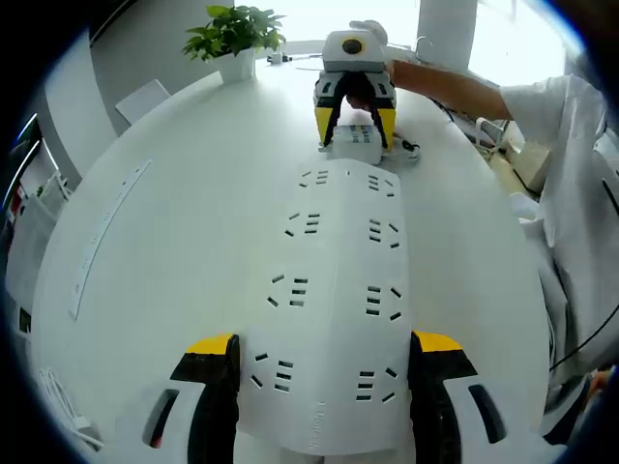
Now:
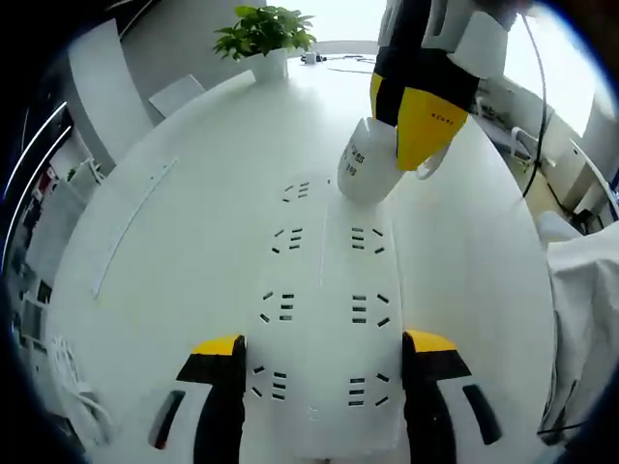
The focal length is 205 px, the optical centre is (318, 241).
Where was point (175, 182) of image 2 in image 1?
[149, 185]
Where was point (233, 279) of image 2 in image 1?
[226, 277]
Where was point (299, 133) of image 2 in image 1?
[275, 130]
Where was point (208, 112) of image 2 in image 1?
[177, 115]
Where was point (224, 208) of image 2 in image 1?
[207, 206]
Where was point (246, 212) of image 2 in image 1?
[230, 208]
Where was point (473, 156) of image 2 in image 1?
[444, 146]
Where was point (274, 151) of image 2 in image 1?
[251, 148]
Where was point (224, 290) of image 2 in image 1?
[218, 289]
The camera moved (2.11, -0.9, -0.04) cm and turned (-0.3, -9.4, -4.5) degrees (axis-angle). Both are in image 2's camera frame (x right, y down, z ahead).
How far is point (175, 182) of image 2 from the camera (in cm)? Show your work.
In image 1: (149, 185)
Lens distortion: too large to triangulate
Depth ≈ 25.5 cm
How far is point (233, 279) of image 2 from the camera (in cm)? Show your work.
In image 1: (226, 277)
Lens distortion: too large to triangulate
Depth ≈ 15.5 cm
